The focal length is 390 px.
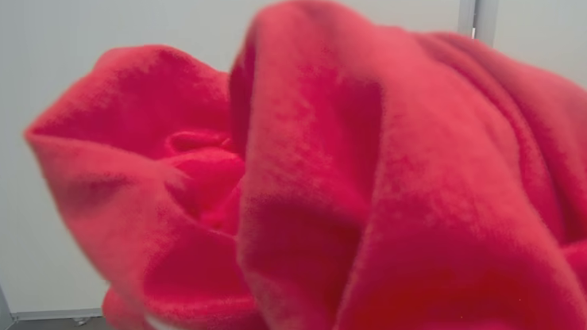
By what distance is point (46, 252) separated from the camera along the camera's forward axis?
86.1 cm

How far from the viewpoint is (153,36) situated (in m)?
0.724

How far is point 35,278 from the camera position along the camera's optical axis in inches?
34.70

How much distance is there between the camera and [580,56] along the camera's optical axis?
710mm

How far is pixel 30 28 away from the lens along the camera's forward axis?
723 millimetres

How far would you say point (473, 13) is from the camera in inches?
27.73

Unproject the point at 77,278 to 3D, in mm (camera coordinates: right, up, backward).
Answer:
(-428, -229, -883)

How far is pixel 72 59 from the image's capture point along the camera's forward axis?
0.738 m

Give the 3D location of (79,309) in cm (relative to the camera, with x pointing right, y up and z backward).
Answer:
(-43.7, -30.1, -90.6)

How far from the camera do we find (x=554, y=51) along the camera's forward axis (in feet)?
2.334

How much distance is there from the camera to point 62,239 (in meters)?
0.850
